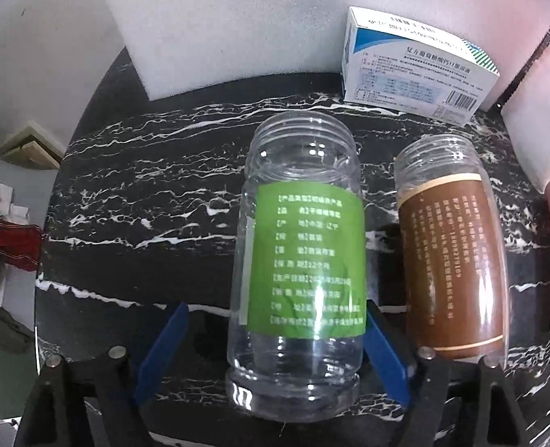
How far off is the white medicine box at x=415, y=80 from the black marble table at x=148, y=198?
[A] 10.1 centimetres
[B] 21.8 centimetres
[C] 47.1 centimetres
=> B
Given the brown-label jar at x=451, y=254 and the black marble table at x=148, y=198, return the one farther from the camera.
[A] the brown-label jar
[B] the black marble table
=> B
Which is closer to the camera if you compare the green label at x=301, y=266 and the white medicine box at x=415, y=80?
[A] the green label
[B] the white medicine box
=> A
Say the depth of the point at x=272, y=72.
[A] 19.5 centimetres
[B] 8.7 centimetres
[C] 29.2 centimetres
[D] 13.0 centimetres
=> A
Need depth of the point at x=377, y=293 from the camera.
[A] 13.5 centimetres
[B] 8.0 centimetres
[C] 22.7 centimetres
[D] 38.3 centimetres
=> A
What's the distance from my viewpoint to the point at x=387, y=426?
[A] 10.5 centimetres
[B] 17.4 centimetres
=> A
